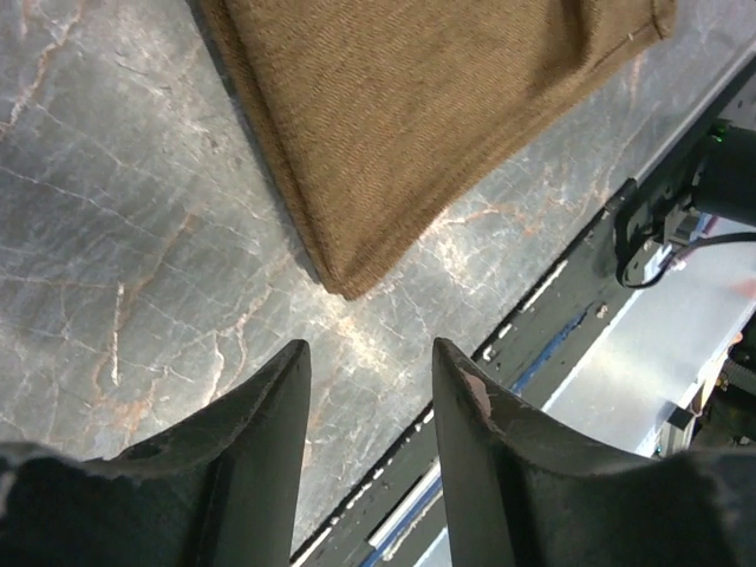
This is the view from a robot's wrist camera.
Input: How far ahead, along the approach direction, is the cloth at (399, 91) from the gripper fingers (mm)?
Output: 80 millimetres
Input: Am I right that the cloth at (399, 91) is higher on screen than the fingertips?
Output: yes
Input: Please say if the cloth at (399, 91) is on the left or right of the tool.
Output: right
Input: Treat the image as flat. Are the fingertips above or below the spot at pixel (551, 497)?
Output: above
